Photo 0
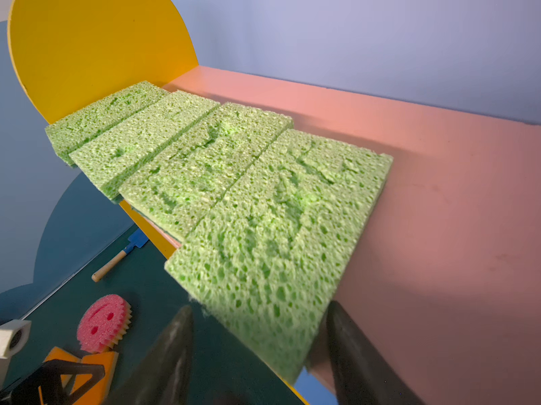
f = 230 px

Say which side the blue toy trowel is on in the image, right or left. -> left
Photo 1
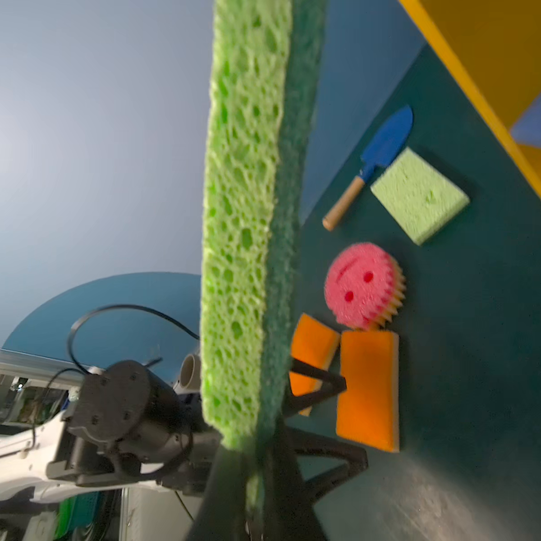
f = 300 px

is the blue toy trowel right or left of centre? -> right
